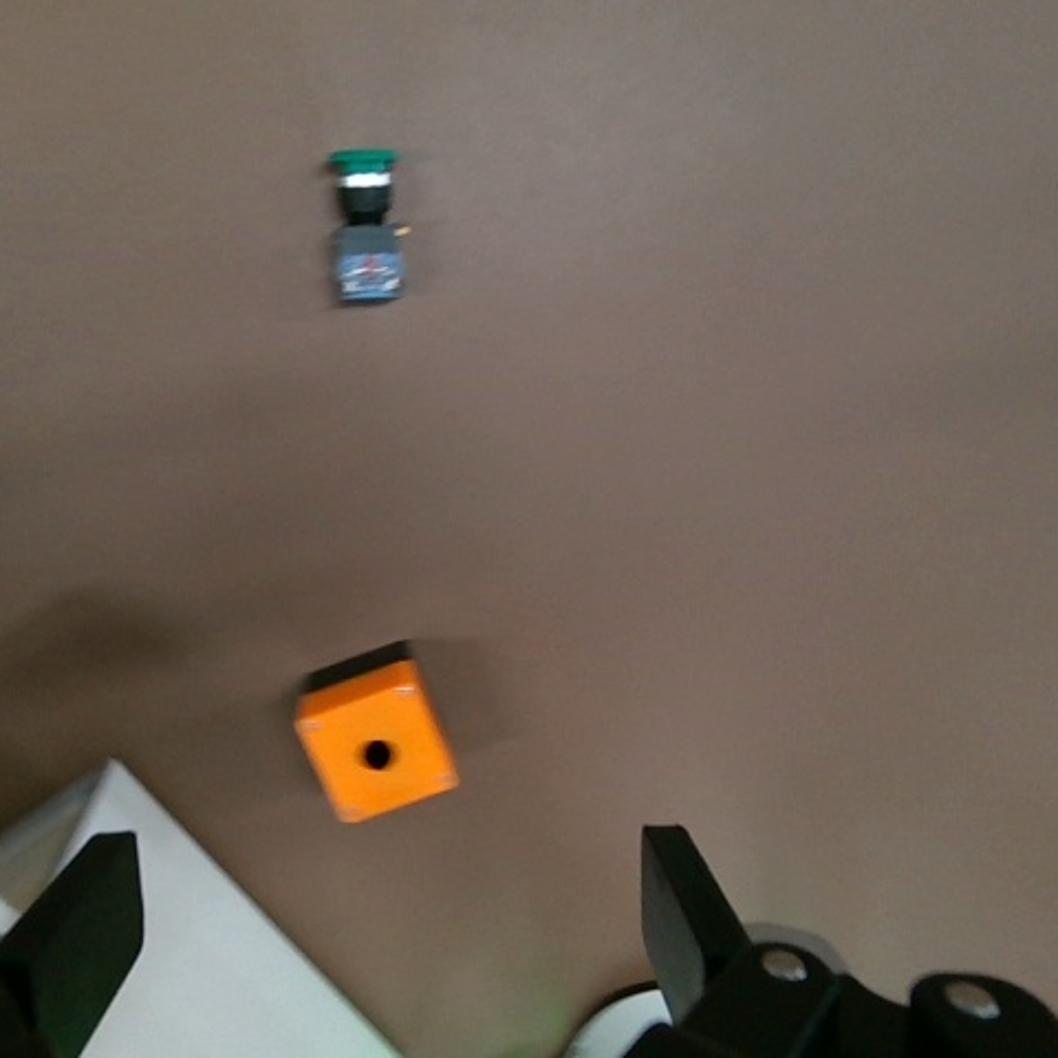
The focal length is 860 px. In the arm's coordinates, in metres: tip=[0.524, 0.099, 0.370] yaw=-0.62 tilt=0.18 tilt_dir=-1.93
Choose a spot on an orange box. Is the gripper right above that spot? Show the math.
Orange box: pixel (382, 759)
Where the gripper would land: (394, 453)
Error right in the picture ≈ -0.012 m
Error up in the picture ≈ -0.182 m
Picture right, in the arm's axes = (cos(yaw), sin(yaw)) = (cos(-0.62), sin(-0.62)) = (0.814, -0.581)
Picture up, in the arm's axes = (-sin(yaw), cos(yaw)) = (0.581, 0.814)
Move = error right × picture right + error up × picture up = -0.012 × (0.814, -0.581) + (-0.182) × (0.581, 0.814) = (-0.116, -0.141) m
Target = tip + move = (0.524, 0.099) + (-0.116, -0.141) = (0.408, -0.042) m
Length of the move = √((-0.116)² + (-0.141)²) = 0.183 m
Lined up (within 0.02 m)? 0.183 ≥ 0.02, so no
